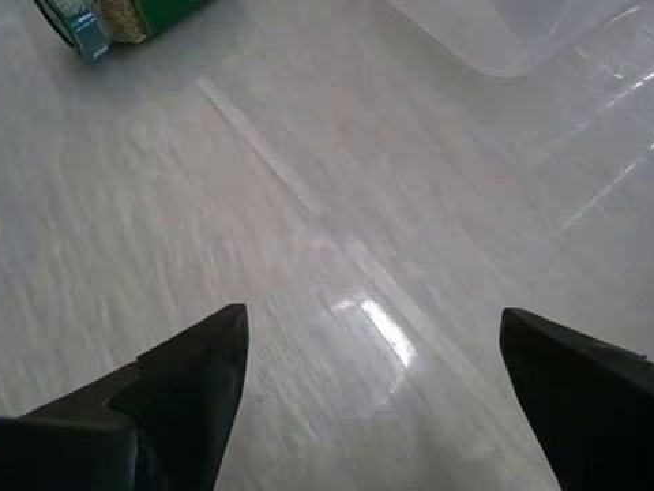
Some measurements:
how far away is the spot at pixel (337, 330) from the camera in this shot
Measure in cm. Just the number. 17.9
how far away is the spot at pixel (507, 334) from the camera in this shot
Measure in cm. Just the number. 10.3
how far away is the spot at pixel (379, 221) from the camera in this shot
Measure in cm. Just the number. 20.2
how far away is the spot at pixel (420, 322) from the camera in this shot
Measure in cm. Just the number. 17.9
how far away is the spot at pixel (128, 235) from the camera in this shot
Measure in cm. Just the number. 20.6
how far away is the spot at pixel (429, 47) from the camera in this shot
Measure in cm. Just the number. 25.4
